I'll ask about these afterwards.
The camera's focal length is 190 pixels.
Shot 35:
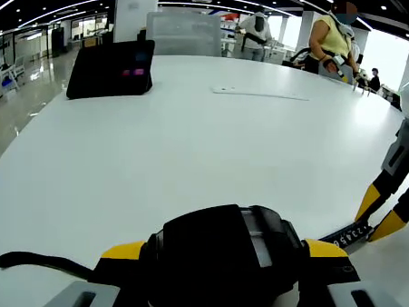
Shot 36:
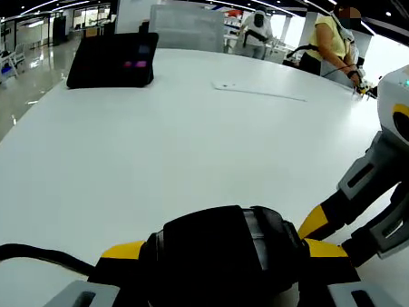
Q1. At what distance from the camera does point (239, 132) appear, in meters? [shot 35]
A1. I'd say 0.315 m.

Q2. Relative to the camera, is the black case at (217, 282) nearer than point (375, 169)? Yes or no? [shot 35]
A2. Yes

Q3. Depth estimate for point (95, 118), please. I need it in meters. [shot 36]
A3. The camera is 0.295 m from point (95, 118).

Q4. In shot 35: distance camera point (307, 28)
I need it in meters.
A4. About 4.501 m.

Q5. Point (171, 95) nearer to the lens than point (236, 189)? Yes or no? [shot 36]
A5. No

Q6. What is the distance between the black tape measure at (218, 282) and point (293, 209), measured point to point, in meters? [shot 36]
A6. 0.164 m or so.

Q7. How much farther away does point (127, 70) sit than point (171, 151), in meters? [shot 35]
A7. by 0.143 m

